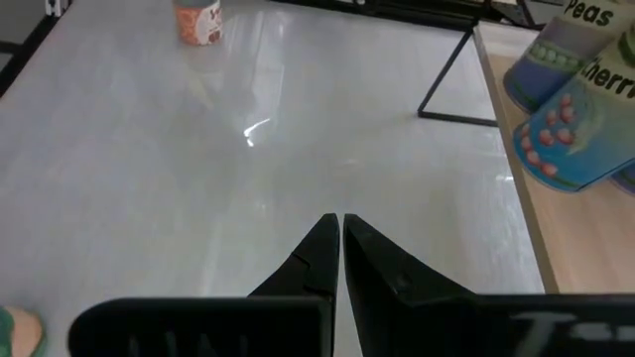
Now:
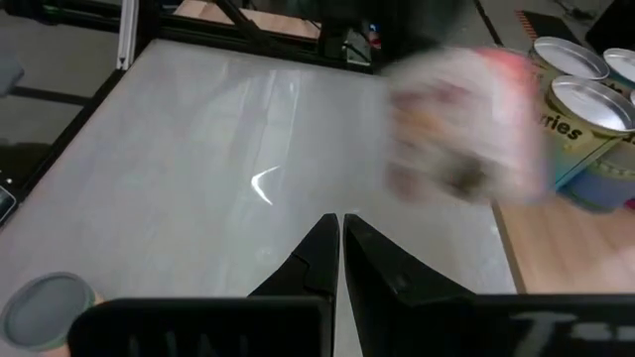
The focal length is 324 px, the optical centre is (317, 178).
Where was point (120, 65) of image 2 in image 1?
[51, 10]
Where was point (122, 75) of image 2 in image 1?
[54, 24]
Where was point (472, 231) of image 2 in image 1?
[482, 208]
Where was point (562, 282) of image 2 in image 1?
hidden
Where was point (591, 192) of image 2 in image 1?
out of view
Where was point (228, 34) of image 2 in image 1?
out of view
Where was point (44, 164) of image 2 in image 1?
out of view
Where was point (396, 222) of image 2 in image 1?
[394, 201]
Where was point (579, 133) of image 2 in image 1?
out of view
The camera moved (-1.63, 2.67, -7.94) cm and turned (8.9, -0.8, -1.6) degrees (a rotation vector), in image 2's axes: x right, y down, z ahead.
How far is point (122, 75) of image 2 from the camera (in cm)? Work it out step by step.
Same point in image 1: (54, 24)
Lens distortion: small
Without the rotation = (54, 24) rotated by (-8.9, 0.8, 1.6) degrees = (80, 77)
Disparity in x = 80 - 122 = -42 px
Pixels from centre = 80 - 317 = -237 px
Depth = (focal length · move right - pixels from centre · move ahead) / disparity = (324 · (-1.63) - (-237) · (-7.94)) / (-42) = (-528.12 - 1881.78) / (-42) = -2409.9 / (-42) = 57.4 cm
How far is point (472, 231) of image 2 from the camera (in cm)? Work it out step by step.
Same point in image 1: (482, 208)
Lens distortion: small
Without the rotation = (482, 208) rotated by (-8.9, 0.8, 1.6) degrees = (491, 265)
Disparity in y = 265 - 231 = 34 px
Pixels from centre = 265 - 178 = 87 px
Depth = (focal length · move down - pixels from centre · move ahead) / disparity = (324 · 2.67 - 87 · (-7.94)) / 34 = (865.08 - (-690.78)) / 34 = 1555.86 / 34 = 45.8 cm
